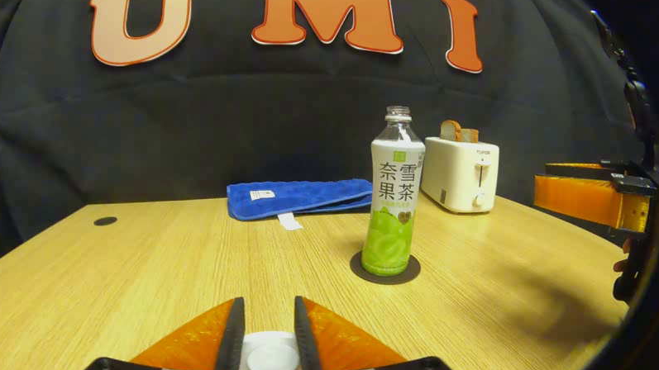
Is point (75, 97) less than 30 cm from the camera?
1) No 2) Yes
1
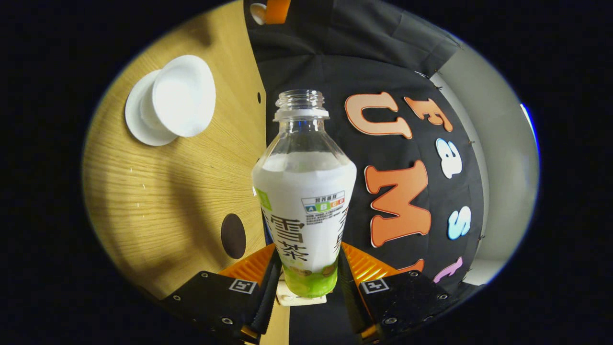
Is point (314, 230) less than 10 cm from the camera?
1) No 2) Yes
2
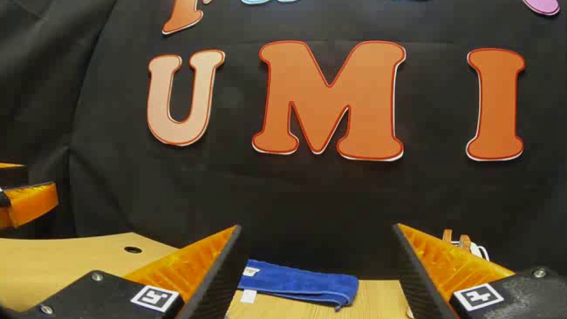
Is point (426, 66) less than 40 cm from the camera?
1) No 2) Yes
1
